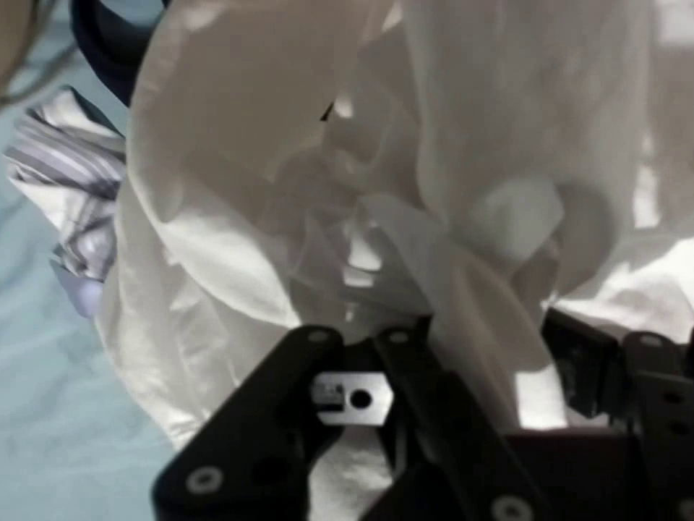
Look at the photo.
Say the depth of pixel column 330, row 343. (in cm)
12.1 centimetres
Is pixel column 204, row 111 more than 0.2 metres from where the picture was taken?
No
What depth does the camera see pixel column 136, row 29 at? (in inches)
15.1 inches
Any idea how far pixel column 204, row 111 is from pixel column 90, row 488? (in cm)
73.8 centimetres
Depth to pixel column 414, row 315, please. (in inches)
5.4 inches
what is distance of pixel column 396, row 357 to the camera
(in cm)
11.6 centimetres
